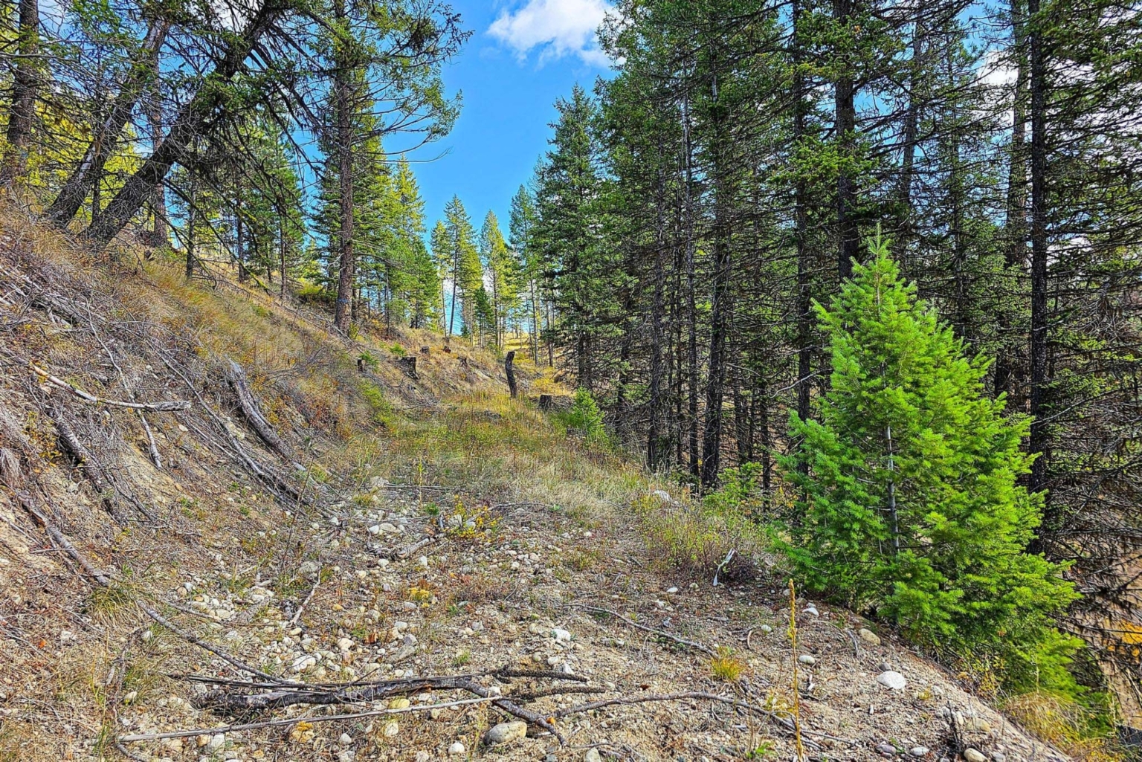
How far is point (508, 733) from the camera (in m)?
2.383
